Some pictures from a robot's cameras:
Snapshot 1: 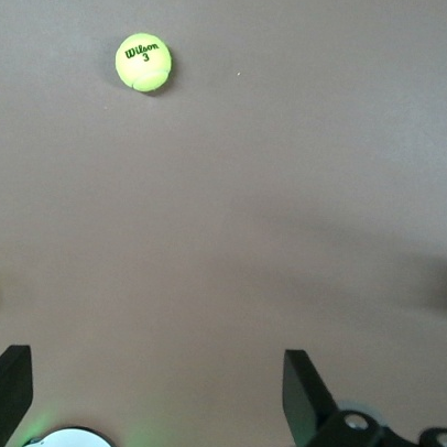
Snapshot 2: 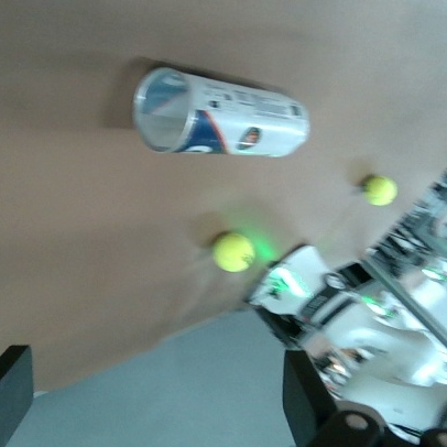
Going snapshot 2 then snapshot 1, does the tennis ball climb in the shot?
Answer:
Yes.
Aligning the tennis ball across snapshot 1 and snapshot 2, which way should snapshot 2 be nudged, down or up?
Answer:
Up.
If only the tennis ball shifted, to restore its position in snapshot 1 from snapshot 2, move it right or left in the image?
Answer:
Left.
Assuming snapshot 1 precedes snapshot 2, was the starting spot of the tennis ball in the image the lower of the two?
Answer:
No.
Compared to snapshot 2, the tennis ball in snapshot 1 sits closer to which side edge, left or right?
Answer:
Left.
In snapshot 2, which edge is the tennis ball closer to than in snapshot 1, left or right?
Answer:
Right.
